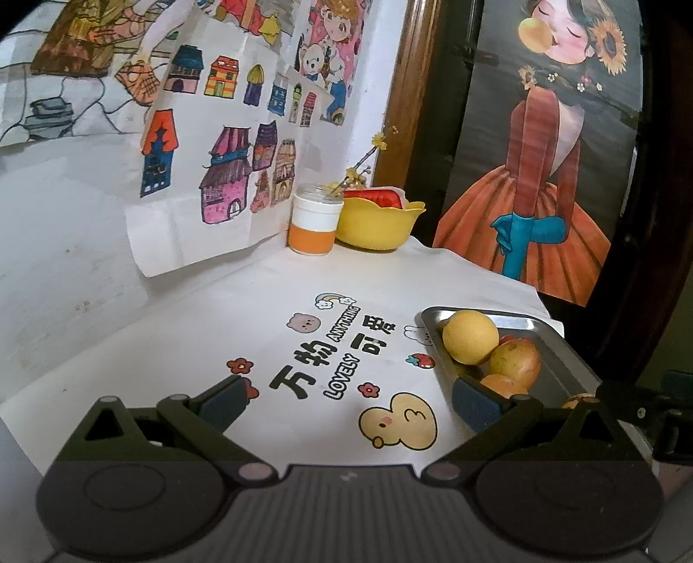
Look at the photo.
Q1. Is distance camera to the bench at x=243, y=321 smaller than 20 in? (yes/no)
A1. Yes

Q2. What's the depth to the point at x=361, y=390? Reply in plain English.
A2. Looking through the camera, the point at x=361, y=390 is about 10.2 in away.

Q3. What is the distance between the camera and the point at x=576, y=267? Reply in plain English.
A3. The distance between the lens and the point at x=576, y=267 is 33.9 in.

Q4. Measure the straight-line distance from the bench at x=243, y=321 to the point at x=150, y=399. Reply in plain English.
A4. Between the bench at x=243, y=321 and the point at x=150, y=399, the distance is 5.4 in.

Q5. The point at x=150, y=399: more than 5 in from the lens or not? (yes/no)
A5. Yes

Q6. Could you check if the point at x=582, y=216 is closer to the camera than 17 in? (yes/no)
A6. No

